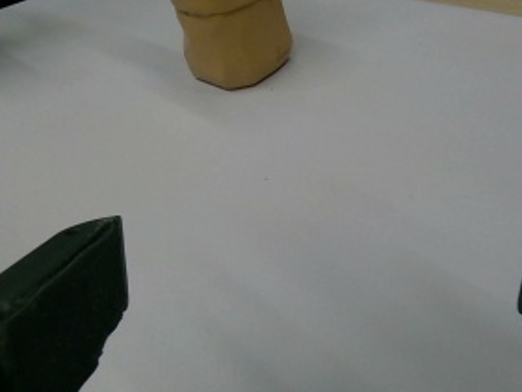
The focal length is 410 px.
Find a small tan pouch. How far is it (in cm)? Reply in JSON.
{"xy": [229, 8], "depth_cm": 26.6}
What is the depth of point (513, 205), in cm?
19.4
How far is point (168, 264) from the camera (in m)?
0.198
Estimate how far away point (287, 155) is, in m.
0.244
